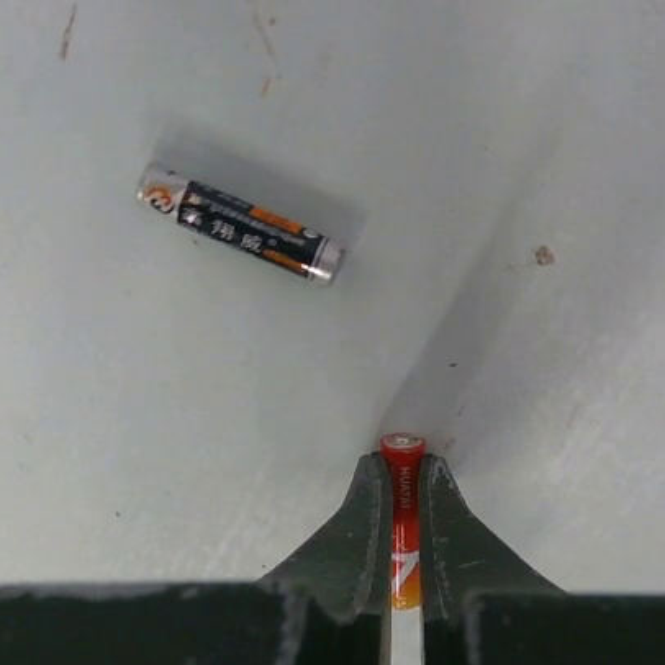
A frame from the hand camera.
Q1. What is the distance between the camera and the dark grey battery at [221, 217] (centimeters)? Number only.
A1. 12.6

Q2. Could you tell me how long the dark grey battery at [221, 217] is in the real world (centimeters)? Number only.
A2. 4.2

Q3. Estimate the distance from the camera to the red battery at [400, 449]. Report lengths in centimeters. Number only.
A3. 14.4

